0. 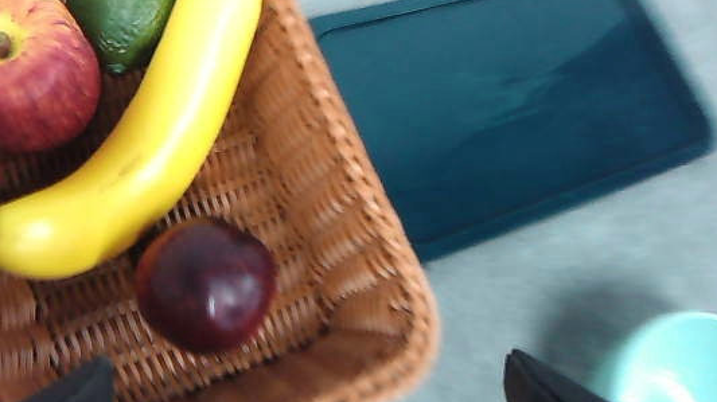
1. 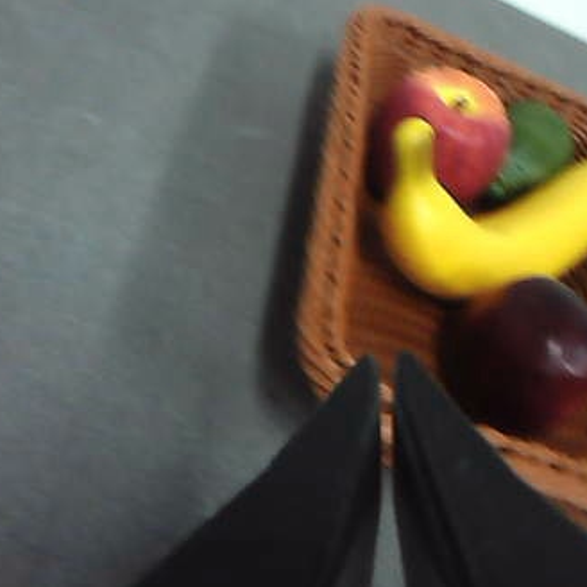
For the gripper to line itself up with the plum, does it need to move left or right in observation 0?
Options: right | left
left

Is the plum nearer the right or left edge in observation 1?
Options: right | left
right

